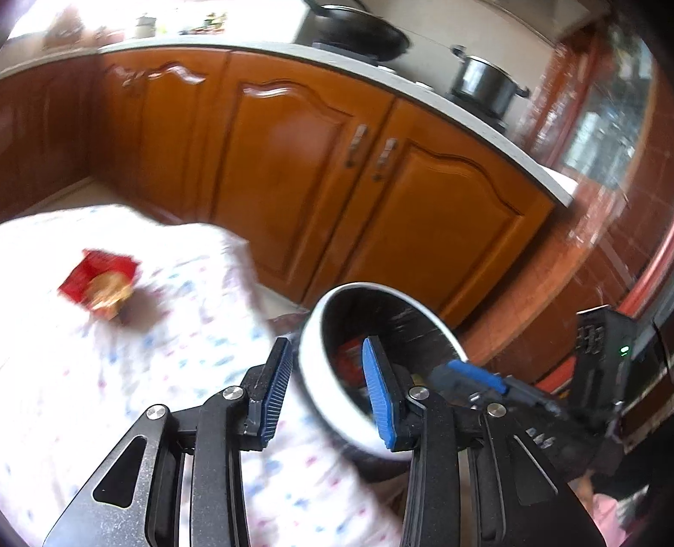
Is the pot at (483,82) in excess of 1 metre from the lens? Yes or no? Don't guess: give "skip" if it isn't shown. no
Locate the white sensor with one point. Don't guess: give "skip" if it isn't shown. skip
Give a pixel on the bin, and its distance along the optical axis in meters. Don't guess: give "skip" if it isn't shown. (380,291), 0.318 metres
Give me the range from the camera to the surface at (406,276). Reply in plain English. Measured from the camera, the surface at (406,276) is 0.692 metres away.
